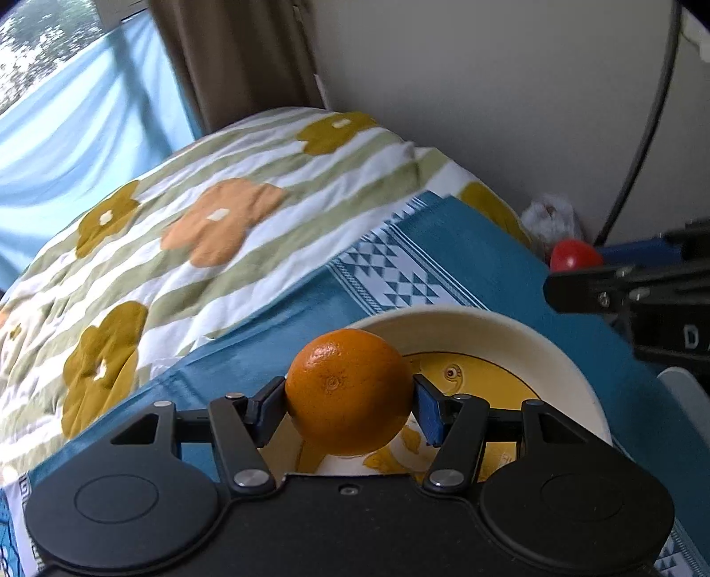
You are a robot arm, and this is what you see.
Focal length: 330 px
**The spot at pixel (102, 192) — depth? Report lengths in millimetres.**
Approx. 1041 millimetres.

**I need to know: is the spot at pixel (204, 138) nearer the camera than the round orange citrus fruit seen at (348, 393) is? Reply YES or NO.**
NO.

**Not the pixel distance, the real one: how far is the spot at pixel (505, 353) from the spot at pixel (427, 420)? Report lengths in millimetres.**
Approx. 106 millimetres.

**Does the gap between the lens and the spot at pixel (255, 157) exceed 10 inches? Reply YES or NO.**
YES.

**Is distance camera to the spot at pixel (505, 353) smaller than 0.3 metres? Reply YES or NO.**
YES.

